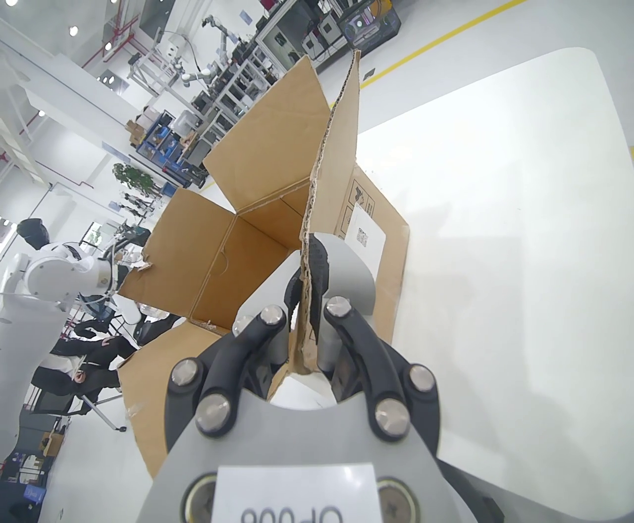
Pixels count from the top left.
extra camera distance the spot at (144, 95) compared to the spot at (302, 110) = 485 cm
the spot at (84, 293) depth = 44 cm
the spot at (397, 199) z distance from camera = 42 cm
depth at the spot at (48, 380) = 175 cm
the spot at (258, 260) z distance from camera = 53 cm
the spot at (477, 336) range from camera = 25 cm
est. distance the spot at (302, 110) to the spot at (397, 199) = 23 cm
